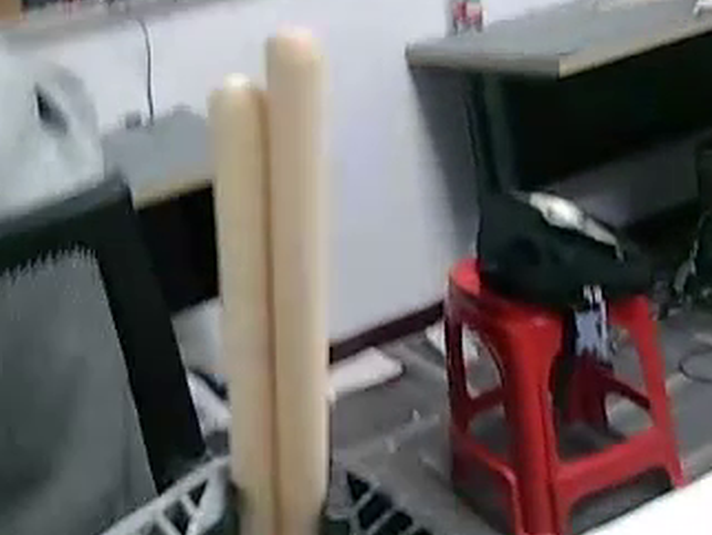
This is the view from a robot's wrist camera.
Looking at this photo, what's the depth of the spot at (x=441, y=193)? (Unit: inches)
97.6in
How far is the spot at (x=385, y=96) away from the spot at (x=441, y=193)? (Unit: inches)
11.3in
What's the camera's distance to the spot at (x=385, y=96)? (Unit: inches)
92.9in
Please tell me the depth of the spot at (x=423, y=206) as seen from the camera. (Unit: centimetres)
246.9cm
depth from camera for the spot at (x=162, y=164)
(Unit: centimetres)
178.6cm
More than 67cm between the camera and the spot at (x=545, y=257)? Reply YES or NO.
YES
